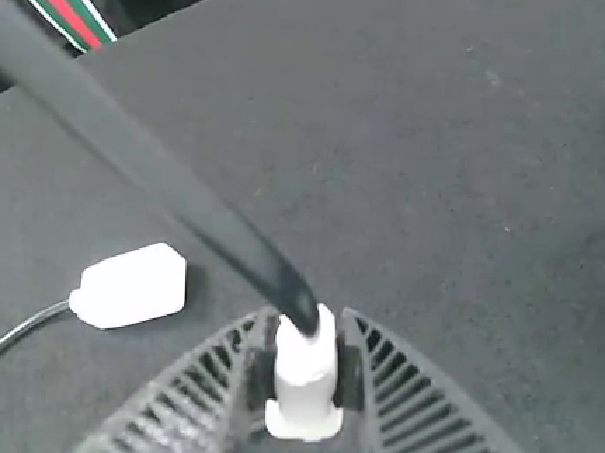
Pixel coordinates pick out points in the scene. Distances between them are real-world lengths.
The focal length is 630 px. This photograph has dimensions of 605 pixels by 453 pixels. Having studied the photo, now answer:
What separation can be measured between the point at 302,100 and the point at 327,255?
0.098 m

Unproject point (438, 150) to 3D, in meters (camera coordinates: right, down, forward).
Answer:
(0.065, -0.036, 0.297)

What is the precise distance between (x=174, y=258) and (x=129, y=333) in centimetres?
4.1

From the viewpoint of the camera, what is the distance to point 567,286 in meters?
0.244

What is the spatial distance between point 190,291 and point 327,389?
7.72 inches

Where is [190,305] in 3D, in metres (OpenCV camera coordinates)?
(-0.052, 0.037, 0.302)

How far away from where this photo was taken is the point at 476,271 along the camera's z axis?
260mm

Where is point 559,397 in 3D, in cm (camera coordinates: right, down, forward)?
(9.4, 6.3, 22.5)

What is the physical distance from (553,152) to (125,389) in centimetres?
21.9

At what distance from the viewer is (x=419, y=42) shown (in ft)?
1.099

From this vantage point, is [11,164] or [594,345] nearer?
[594,345]

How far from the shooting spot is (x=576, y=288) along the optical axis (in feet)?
0.797

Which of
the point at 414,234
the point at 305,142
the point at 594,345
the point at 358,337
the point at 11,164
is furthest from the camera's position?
the point at 11,164

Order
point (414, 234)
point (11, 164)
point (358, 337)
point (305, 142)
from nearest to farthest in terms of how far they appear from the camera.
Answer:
1. point (358, 337)
2. point (414, 234)
3. point (305, 142)
4. point (11, 164)

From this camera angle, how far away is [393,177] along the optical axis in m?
0.298

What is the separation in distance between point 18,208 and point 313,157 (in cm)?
17.4

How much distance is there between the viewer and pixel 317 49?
0.358 metres

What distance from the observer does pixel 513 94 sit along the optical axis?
0.299 meters

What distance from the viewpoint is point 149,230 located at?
33.4 cm

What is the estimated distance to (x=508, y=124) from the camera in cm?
29.1

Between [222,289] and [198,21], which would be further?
[198,21]

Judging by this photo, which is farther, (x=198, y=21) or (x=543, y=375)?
(x=198, y=21)

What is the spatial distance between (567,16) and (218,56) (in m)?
0.197
